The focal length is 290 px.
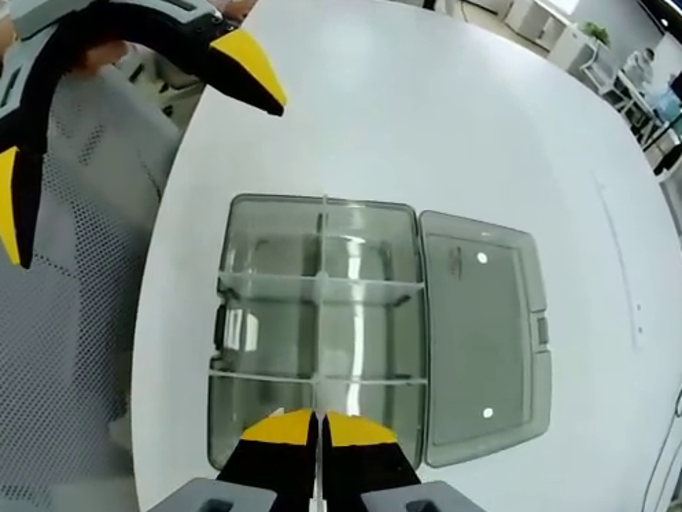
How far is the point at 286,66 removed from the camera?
0.30 meters

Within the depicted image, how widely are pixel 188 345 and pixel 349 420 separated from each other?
0.14 m

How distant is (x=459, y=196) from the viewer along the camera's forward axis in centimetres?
24.9

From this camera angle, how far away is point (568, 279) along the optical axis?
238 mm

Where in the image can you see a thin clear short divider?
(319, 496)

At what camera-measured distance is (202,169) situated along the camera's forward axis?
0.23m

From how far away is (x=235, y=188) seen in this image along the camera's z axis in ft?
0.73

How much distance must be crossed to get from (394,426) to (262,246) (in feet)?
0.52

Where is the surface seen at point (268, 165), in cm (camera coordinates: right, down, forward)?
(-6.1, -7.9, 23.5)

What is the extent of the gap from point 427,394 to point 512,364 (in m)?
0.08

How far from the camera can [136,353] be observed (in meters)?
0.16

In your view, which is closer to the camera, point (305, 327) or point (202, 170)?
point (305, 327)

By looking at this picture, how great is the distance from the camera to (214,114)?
25.6 centimetres

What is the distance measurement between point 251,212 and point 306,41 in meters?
0.32

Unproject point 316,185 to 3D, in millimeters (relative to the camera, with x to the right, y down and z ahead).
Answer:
(-20, -57, 232)

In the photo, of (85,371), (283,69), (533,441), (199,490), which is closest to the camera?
(199,490)

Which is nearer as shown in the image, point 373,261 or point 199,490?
point 199,490

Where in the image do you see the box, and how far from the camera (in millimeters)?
[290, 243], 209 millimeters

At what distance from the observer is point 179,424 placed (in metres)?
0.15
